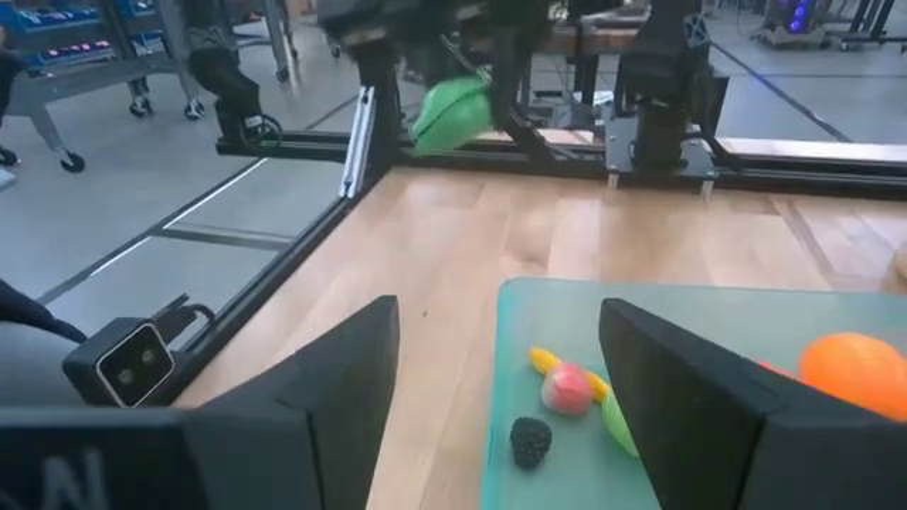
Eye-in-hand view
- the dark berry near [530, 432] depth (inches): 10
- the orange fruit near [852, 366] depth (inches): 10
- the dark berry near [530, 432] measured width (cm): 2
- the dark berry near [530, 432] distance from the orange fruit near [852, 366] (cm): 18
